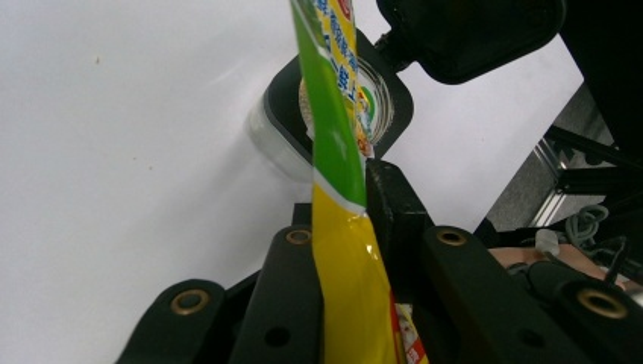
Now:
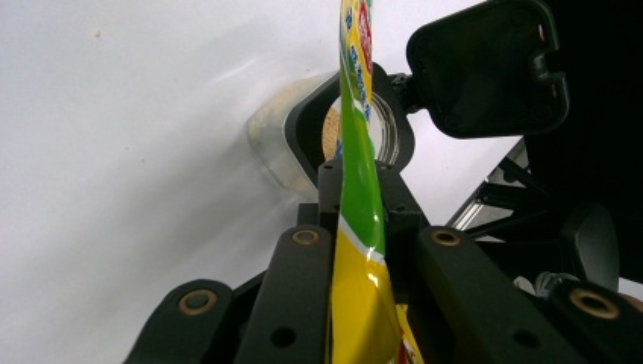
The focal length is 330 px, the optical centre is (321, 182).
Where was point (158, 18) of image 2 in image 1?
[149, 37]
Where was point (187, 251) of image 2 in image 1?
[204, 252]
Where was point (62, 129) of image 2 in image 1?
[77, 148]
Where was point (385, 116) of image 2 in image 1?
[374, 78]
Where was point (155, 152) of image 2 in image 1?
[161, 159]
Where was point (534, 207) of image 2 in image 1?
[633, 186]
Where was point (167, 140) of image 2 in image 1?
[171, 146]
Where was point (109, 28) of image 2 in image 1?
[107, 52]
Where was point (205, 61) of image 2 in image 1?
[197, 68]
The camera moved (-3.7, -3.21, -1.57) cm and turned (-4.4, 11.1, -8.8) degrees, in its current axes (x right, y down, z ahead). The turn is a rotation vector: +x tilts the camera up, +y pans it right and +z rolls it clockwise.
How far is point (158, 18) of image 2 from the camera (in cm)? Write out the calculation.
Match in image 1: (149, 37)
Lens distortion: small
Corrected for the turn = (149, 37) rotated by (4.4, -11.1, 8.8) degrees = (79, -51)
Shift in x = 79 - 158 = -79 px
Pixels from centre = 79 - 321 = -242 px
Depth = (focal length * move right - pixels from centre * move ahead) / shift = (330 * (-3.7) - (-242) * (-1.57)) / (-79) = (-1221 - 379.94) / (-79) = -1600.94 / (-79) = 20.3 cm
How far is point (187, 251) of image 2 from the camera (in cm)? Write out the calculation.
Match in image 1: (204, 252)
Lens distortion: small
Corrected for the turn = (204, 252) rotated by (4.4, -11.1, 8.8) degrees = (119, 206)
Shift in x = 119 - 187 = -68 px
Pixels from centre = 119 - 321 = -202 px
Depth = (focal length * move right - pixels from centre * move ahead) / shift = (330 * (-3.7) - (-202) * (-1.57)) / (-68) = (-1221 - 317.14) / (-68) = -1538.14 / (-68) = 22.6 cm
